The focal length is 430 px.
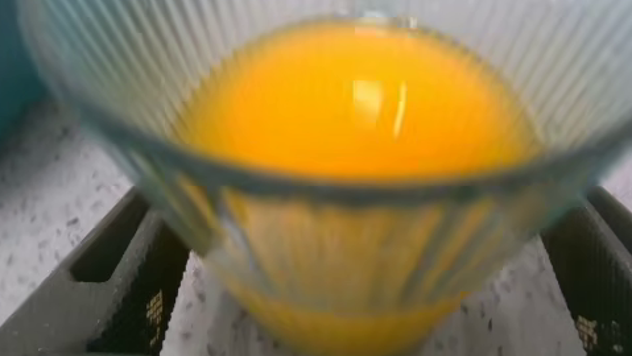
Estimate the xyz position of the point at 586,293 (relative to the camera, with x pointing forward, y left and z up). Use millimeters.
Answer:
(90, -58, -25)

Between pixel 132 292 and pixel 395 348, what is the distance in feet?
0.240

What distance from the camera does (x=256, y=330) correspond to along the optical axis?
132 mm

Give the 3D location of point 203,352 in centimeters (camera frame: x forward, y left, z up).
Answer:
(12.9, 3.3, -5.2)

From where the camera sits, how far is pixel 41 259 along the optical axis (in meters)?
0.147

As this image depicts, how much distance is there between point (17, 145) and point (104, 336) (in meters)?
0.141

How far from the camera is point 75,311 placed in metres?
0.072

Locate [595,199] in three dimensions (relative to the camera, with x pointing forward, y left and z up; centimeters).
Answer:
(9.4, -6.3, -0.5)

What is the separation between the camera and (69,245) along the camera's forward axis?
150 millimetres

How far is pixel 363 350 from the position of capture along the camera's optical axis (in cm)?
10.9

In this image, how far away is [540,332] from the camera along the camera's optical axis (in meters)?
0.129

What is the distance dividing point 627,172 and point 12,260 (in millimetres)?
225

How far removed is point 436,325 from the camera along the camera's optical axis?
0.131 m

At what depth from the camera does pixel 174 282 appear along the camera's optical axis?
0.098 metres

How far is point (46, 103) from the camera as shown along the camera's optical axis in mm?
187
